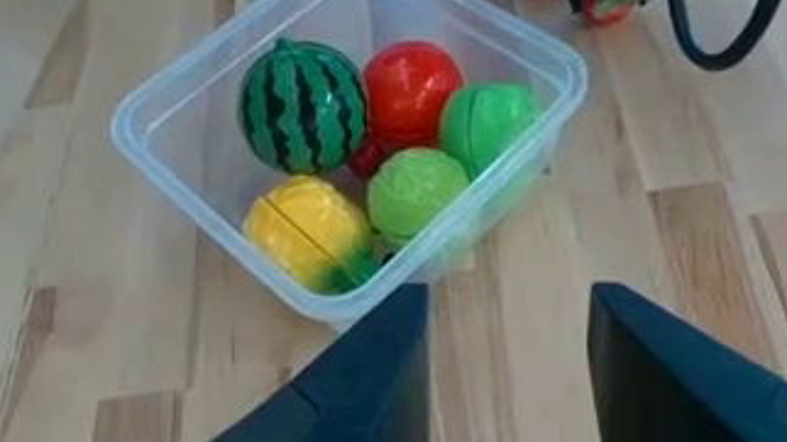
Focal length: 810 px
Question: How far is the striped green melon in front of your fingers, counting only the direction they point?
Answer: Approx. 26.4 centimeters

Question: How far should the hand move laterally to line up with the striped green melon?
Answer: 7.8 centimeters left

